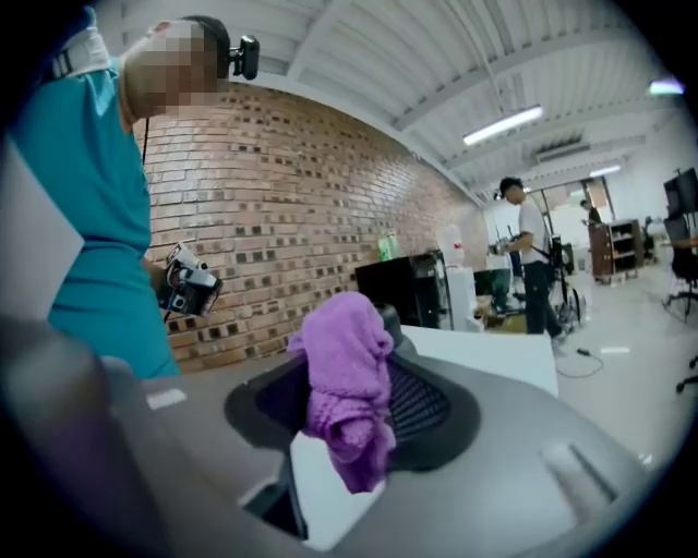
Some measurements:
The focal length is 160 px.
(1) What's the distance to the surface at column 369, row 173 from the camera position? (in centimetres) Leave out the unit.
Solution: 121.6
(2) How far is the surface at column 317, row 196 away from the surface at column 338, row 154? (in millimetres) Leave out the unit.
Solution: 448
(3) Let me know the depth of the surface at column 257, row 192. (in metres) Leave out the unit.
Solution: 0.713
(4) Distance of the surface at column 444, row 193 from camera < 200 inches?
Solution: Yes
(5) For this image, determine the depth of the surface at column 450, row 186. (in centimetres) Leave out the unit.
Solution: 259.1
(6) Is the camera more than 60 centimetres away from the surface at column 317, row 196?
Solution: Yes
